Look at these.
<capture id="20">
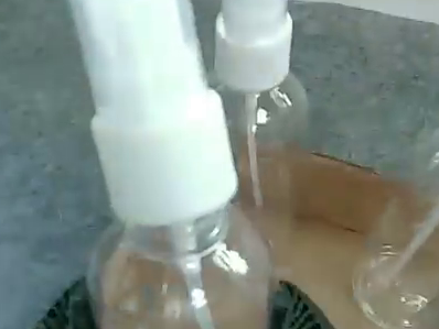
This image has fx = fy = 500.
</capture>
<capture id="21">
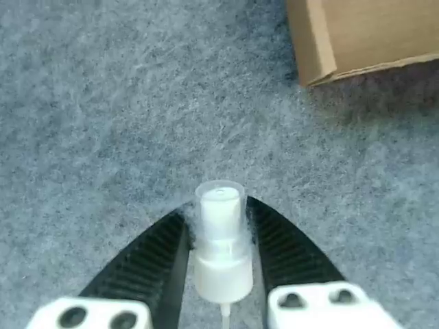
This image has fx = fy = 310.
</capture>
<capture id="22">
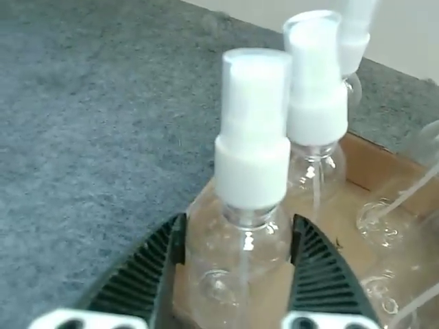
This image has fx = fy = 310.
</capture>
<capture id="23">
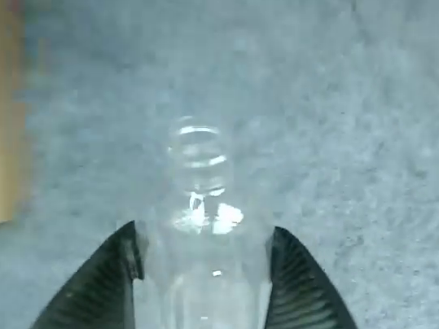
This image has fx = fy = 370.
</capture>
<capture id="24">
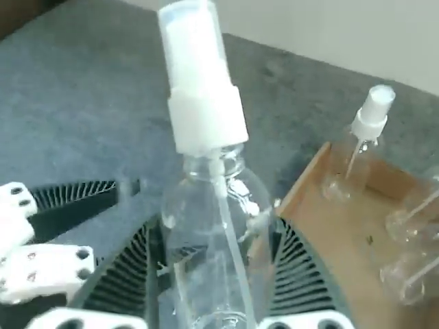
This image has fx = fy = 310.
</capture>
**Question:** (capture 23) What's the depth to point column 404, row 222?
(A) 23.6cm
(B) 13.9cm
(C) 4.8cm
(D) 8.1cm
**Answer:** A

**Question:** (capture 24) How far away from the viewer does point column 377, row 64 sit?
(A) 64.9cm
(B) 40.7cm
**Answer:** B

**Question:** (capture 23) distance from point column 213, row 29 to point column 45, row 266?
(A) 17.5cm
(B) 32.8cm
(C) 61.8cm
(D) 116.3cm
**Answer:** A

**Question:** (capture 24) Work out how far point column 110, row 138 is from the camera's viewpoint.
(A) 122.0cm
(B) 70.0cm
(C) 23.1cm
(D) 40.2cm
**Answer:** D

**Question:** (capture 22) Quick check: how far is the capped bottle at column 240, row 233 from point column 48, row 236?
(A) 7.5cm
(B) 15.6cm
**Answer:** B

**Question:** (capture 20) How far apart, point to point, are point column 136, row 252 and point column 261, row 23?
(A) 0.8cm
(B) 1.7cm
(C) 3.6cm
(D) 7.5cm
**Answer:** D

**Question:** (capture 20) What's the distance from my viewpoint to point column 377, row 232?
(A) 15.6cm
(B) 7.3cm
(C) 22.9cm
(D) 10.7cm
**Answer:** C

